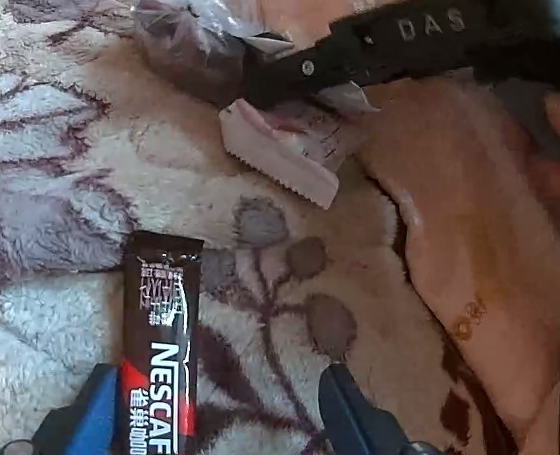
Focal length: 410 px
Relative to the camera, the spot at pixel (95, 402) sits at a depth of 87 mm.
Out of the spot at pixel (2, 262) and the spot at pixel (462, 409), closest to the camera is the spot at pixel (2, 262).
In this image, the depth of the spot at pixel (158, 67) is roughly 182 mm.
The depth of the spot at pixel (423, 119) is 220 mm.
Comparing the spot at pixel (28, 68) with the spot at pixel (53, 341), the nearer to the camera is the spot at pixel (53, 341).
